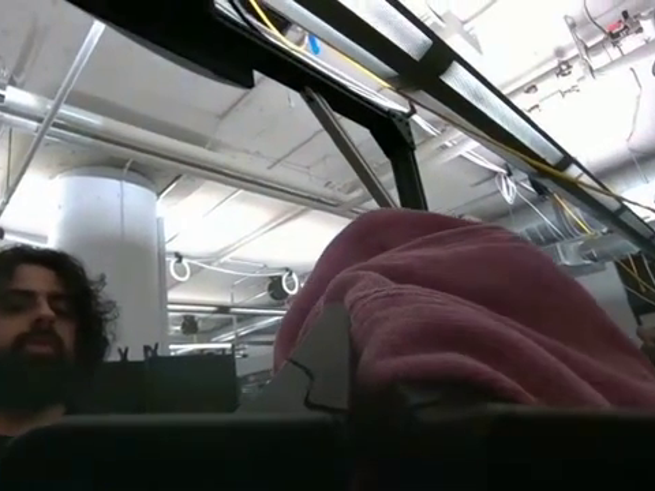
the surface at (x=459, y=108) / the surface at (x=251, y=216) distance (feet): 9.1
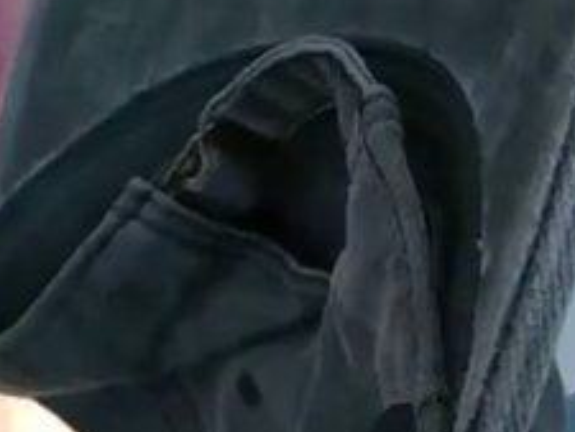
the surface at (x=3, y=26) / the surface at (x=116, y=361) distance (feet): 1.0
